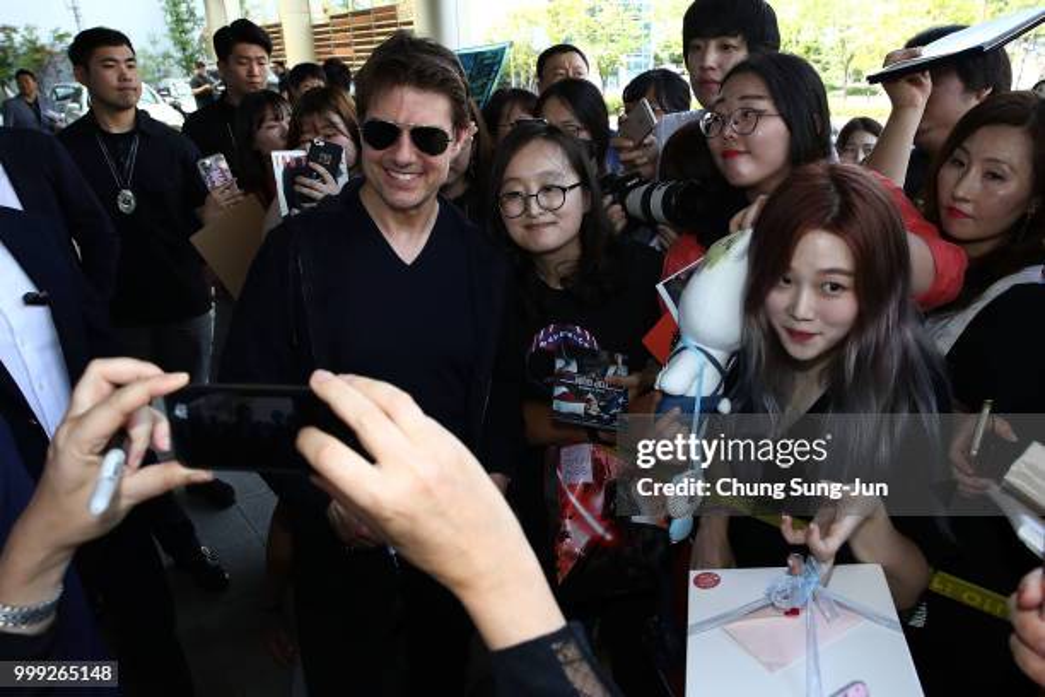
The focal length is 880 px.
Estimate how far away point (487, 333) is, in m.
1.400
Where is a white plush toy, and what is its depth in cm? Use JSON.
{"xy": [704, 349], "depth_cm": 123.6}
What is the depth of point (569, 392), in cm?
147.2
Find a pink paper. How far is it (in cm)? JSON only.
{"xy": [786, 634], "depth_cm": 97.0}
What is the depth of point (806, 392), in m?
1.252
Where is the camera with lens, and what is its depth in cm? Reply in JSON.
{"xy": [665, 200], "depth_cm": 162.0}
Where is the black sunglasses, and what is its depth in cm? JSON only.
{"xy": [417, 135], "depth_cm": 134.1}
